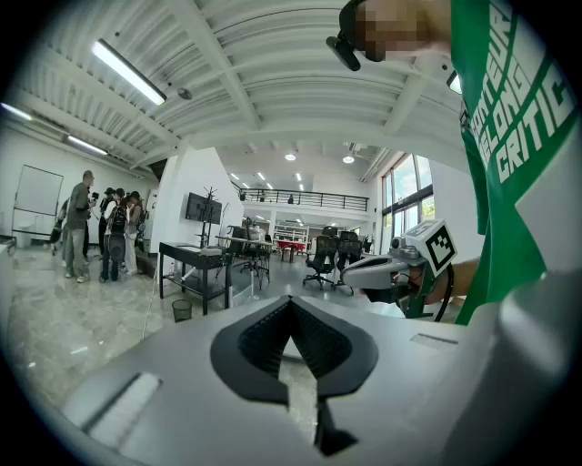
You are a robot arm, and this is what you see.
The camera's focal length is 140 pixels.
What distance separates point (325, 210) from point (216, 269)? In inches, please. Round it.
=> Around 226 inches, point to point.
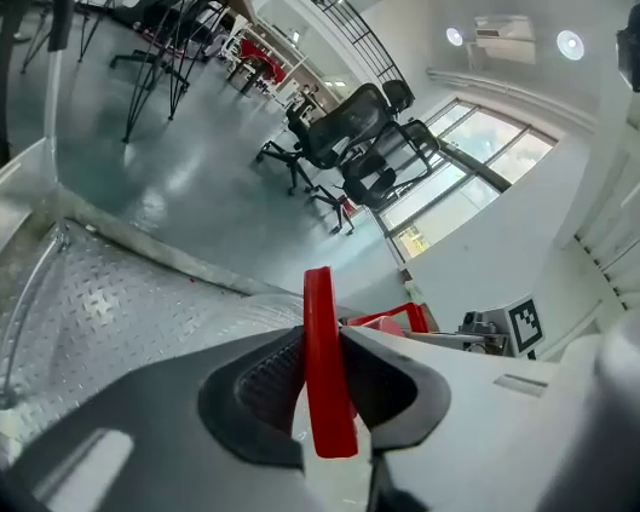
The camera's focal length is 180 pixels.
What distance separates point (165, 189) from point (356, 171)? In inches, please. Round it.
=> Around 54 inches, point to point.
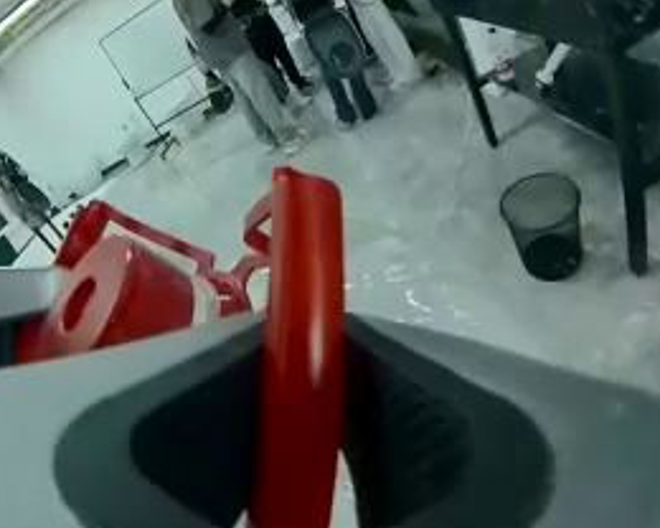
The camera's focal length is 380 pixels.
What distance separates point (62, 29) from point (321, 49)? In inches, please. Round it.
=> Around 145 inches, point to point.
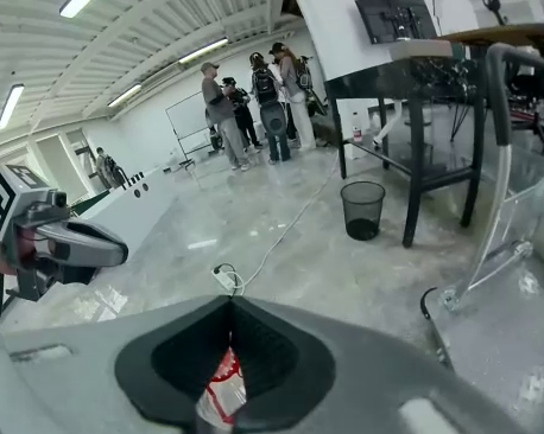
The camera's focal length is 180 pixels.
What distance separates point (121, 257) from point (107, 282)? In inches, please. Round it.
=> Around 69 inches, point to point.
